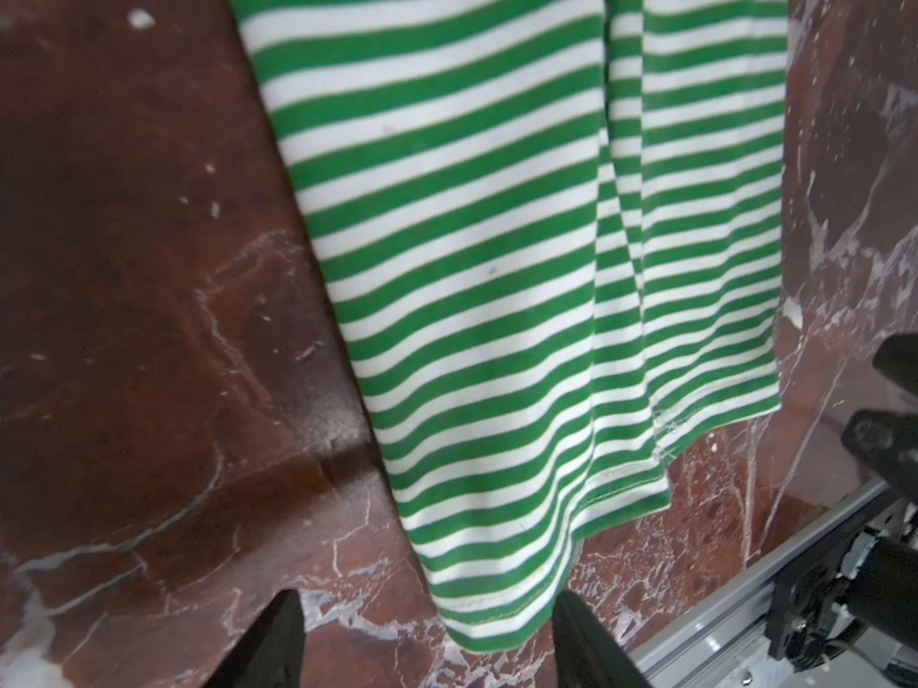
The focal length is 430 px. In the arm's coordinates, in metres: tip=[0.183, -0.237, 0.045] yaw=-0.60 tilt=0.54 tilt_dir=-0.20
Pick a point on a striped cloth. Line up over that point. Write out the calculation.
Striped cloth: pixel (530, 149)
Where the gripper would land: (366, 525)
Error right in the image ≈ 0.040 m
Error up in the image ≈ 0.095 m
Image right, in the arm's axes = (cos(yaw), sin(yaw)) = (cos(-0.60), sin(-0.60)) = (0.825, -0.565)
Image up, in the arm's axes = (-sin(yaw), cos(yaw)) = (0.565, 0.825)
Move = error right × image right + error up × image up = 0.040 × (0.825, -0.565) + 0.095 × (0.565, 0.825) = (0.087, 0.056) m
New position = tip + move = (0.183, -0.237) + (0.087, 0.056) = (0.270, -0.181) m
Length of the move = √(0.087² + 0.056²) = 0.103 m
Lined up already (within 0.02 m)? 0.103 ≥ 0.02, so no
